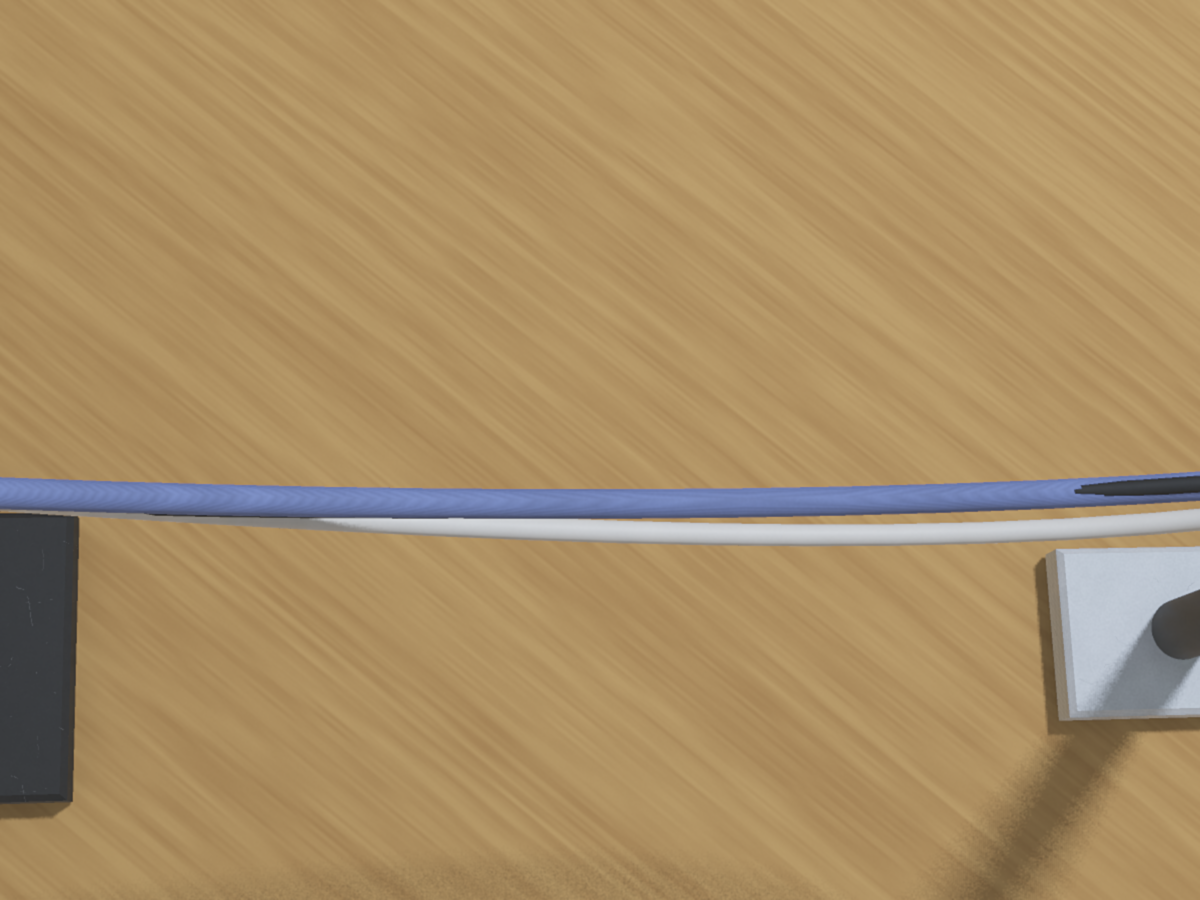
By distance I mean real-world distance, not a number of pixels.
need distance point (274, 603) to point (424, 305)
11.2 centimeters
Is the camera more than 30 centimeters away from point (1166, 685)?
Yes
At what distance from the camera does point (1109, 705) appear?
64.3 centimeters
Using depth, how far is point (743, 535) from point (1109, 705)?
24.9 centimeters
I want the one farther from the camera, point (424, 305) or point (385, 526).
Point (424, 305)
